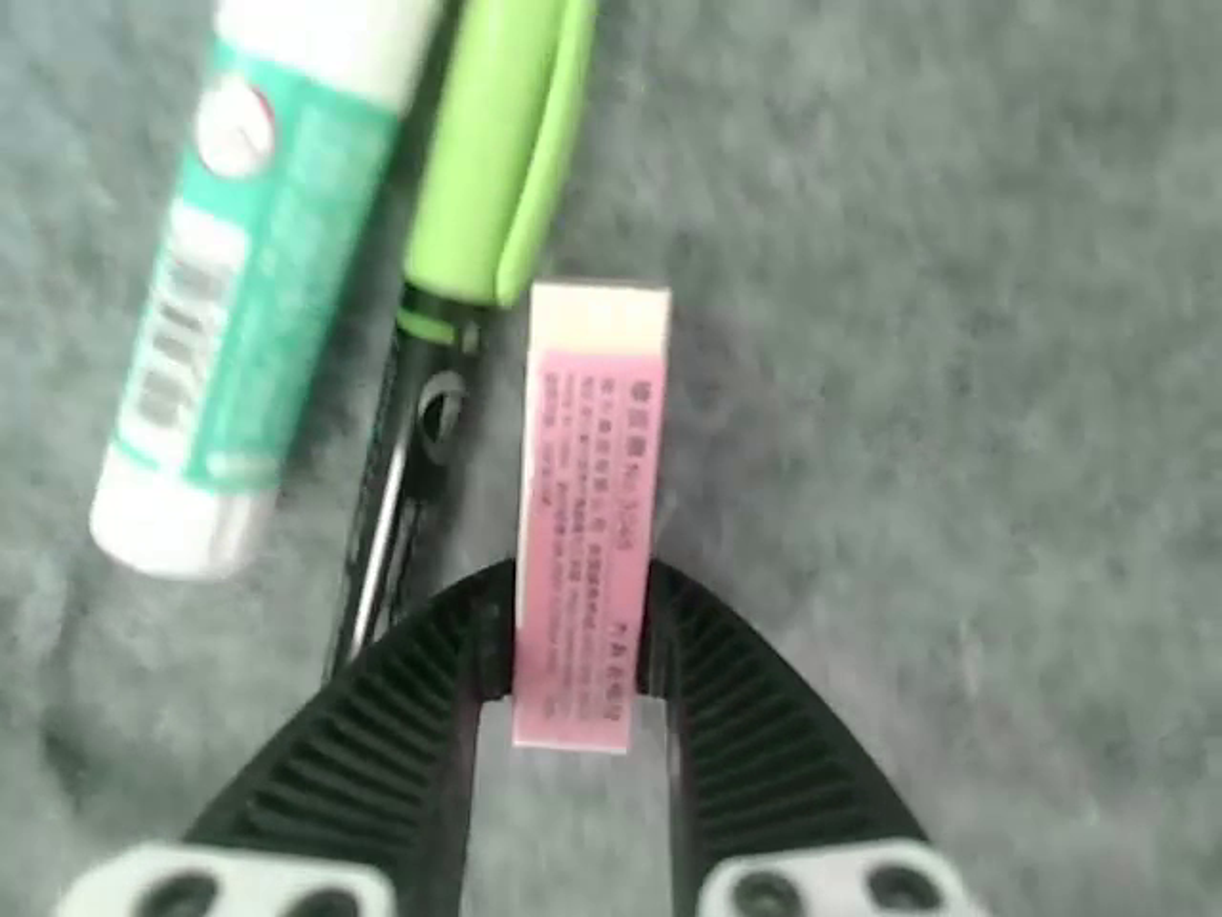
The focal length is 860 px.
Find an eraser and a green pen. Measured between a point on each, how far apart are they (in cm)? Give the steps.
Eraser: at (592, 459), depth ≈ 10.4 cm
Green pen: at (501, 153), depth ≈ 9.6 cm
Difference across the image ≈ 3.5 cm
Depth difference = 10.4 - 9.6 = 0.8 cm
Straight-line distance = sqrt(difference across the image^2 + depth difference^2) = sqrt(3.5^2 + 0.8^2) = 3.6 cm
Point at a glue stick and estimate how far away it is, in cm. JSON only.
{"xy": [239, 327], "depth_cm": 9.5}
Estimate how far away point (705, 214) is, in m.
0.11
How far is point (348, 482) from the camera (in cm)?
11.9
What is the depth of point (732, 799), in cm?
8.8
